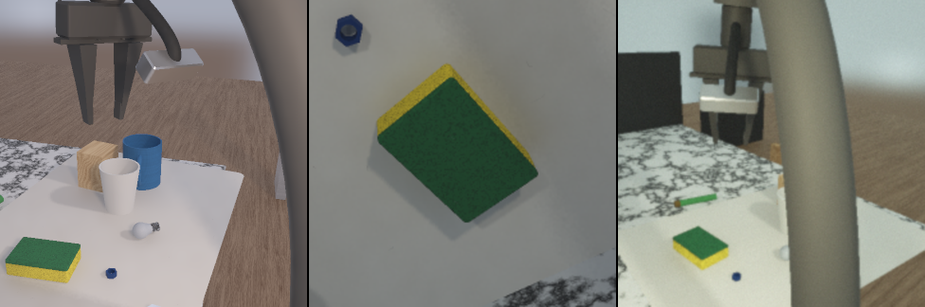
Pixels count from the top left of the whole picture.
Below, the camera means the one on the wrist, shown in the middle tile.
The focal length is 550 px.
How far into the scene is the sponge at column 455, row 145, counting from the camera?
37.7 centimetres.

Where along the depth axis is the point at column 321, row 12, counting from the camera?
34.3 centimetres.

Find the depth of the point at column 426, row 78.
37.9 centimetres.

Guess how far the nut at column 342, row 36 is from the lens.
34.9 centimetres.

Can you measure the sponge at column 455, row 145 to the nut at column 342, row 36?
10.3 centimetres.

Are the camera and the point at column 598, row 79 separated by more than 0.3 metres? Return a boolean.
True

